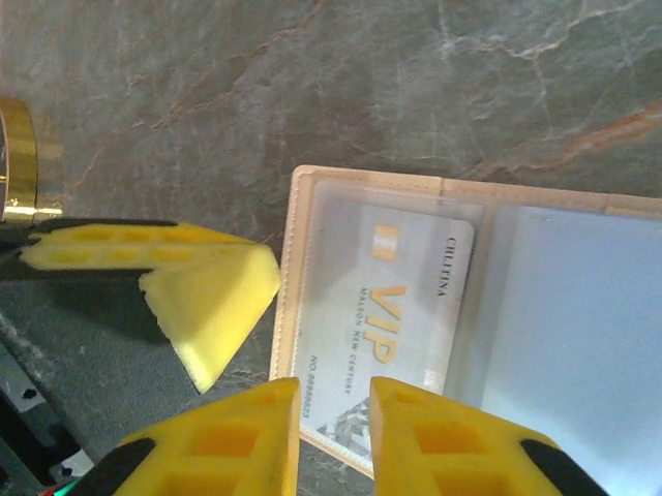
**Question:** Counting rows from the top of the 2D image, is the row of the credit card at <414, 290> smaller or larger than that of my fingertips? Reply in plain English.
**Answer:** The row number is smaller for the credit card at <414, 290>.

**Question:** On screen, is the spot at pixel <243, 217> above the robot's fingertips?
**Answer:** Yes.

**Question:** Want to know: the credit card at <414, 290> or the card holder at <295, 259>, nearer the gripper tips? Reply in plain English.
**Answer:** The credit card, it's closer.

